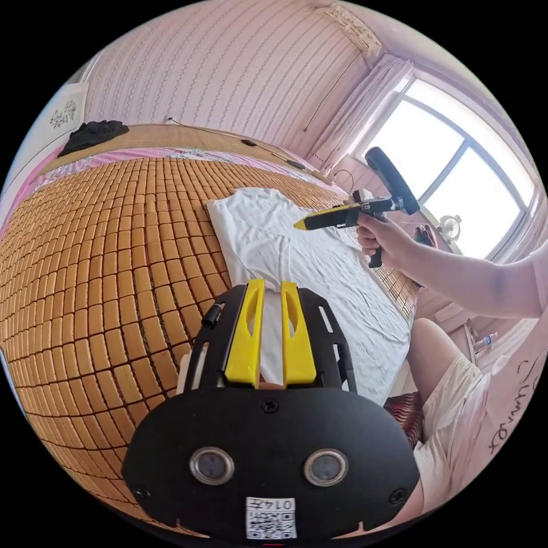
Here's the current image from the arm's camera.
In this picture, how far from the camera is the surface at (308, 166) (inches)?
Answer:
51.4 in.
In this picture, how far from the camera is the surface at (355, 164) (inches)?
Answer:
59.8 in.
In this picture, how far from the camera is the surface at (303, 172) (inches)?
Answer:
40.0 in.
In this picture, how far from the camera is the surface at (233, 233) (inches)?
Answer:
11.3 in.
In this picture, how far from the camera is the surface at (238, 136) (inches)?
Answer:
41.7 in.
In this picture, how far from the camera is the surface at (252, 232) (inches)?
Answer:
12.5 in.
